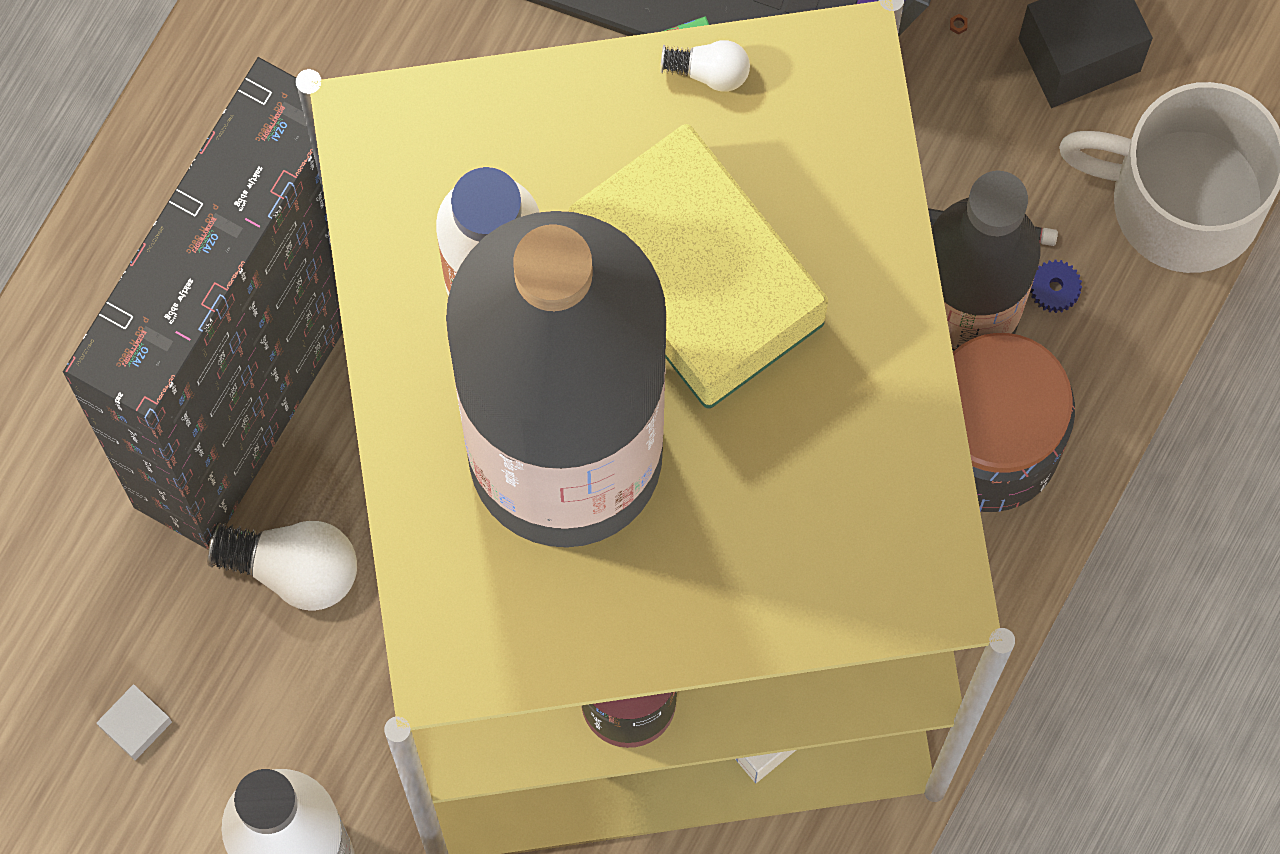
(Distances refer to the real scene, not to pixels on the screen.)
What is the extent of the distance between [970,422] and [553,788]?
0.997 feet

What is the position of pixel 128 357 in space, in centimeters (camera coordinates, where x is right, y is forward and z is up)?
(-24.9, 205.7, 3.4)

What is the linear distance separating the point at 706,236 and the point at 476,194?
0.13 metres

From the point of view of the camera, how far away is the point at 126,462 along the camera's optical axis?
7.257ft

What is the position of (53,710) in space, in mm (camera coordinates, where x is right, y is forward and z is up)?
(-323, 2323, -156)

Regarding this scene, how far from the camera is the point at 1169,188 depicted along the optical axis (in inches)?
94.15

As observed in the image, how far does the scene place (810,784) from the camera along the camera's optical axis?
230.6cm

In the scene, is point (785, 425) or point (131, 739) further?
point (131, 739)

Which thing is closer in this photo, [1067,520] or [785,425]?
[785,425]

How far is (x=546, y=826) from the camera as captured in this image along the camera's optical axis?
230.1 centimetres

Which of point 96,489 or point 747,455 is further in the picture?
point 96,489

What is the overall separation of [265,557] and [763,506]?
479mm

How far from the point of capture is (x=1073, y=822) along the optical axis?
10.028 feet

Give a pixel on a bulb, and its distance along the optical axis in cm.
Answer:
(710, 64), 193.1 cm

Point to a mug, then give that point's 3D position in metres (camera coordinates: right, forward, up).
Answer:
(1190, 175), at (0.312, 2.393, 0.143)

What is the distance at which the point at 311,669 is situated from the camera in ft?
7.64

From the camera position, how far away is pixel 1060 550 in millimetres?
2345

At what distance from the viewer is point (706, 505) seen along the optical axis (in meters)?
1.90

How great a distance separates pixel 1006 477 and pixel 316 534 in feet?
1.23
